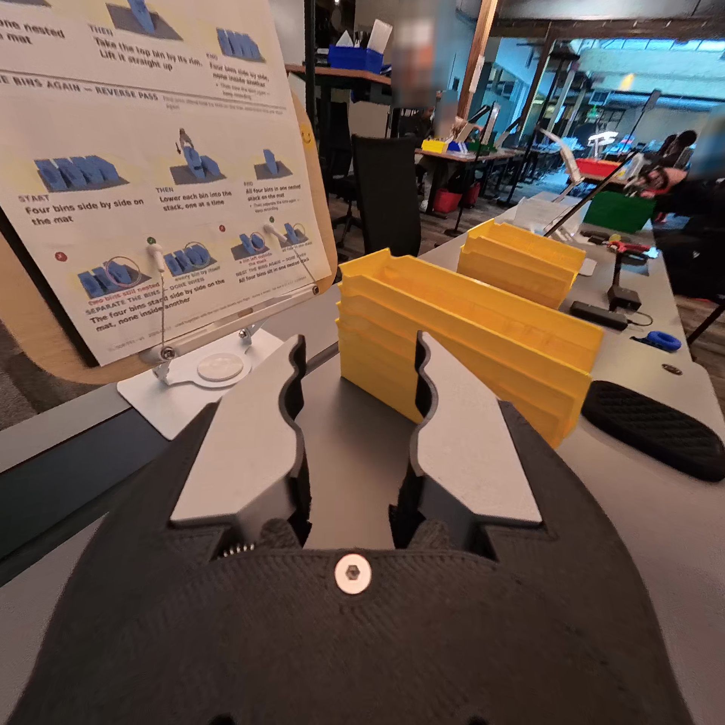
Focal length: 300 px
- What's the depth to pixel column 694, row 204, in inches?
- 62.2 in
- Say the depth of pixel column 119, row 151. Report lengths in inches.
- 9.3 in
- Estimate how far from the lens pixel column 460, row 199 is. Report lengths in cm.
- 442.3 cm
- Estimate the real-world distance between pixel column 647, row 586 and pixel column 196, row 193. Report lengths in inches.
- 22.7 in
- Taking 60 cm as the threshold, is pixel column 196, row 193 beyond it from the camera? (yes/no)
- no
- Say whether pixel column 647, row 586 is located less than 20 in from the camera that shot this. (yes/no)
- yes
